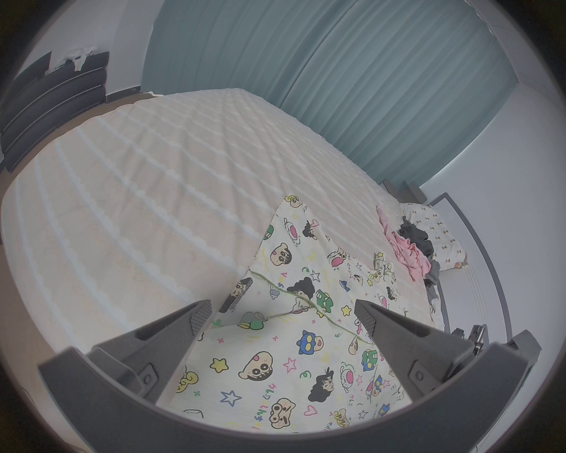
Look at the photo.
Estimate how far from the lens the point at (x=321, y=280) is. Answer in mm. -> 300
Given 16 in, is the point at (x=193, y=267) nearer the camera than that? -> Yes
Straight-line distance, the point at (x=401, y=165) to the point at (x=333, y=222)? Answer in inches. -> 60.2
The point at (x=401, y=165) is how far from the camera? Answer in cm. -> 129.2
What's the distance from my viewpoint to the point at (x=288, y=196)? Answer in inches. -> 15.5
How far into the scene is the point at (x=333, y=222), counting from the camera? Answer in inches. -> 17.7
